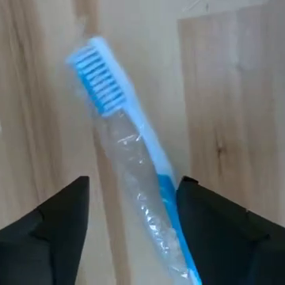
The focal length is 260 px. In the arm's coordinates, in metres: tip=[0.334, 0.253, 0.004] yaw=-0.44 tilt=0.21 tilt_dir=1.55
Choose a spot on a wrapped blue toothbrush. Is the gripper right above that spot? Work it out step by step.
Wrapped blue toothbrush: at (129, 159)
Where the gripper would land: (134, 178)
Error right in the picture ≈ -0.002 m
Error up in the picture ≈ 0.010 m
Picture right, in the arm's axes = (cos(yaw), sin(yaw)) = (cos(-0.44), sin(-0.44)) = (0.905, -0.426)
Picture up, in the arm's axes = (-sin(yaw), cos(yaw)) = (0.426, 0.905)
Move = error right · picture right + error up · picture up = -0.002 · (0.905, -0.426) + 0.010 · (0.426, 0.905) = (0.002, 0.010) m
New position = tip + move = (0.334, 0.253) + (0.002, 0.010) = (0.336, 0.263) m
Distance to move = √(0.002² + 0.010²) = 0.010 m
Lined up (within 0.02 m)? 0.010 < 0.02, so yes
